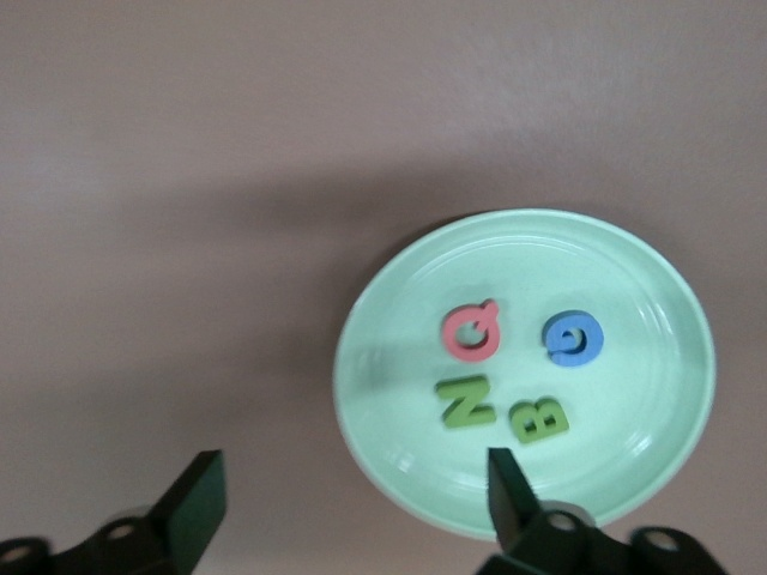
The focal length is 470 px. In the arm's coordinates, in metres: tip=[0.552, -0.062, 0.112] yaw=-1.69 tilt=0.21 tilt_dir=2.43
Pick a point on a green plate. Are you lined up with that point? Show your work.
Green plate: at (624, 422)
Spot straight below the gripper: (387, 340)
Offset right in the image ≈ 0.138 m
Offset up in the image ≈ -0.047 m
Image right, in the arm's axes = (cos(yaw), sin(yaw)) = (cos(-1.69), sin(-1.69)) = (-0.119, -0.993)
Image up, in the arm's axes = (-sin(yaw), cos(yaw)) = (0.993, -0.119)
Move = offset right * image right + offset up * image up = 0.138 * (-0.119, -0.993) + (-0.047) * (0.993, -0.119) = (-0.063, -0.131) m
Goal = tip + move = (0.552, -0.062) + (-0.063, -0.131) = (0.489, -0.193) m
Length of the move = sqrt((-0.063)^2 + (-0.131)^2) = 0.145 m
Lined up (within 0.02 m)? 0.145 >= 0.02, so no
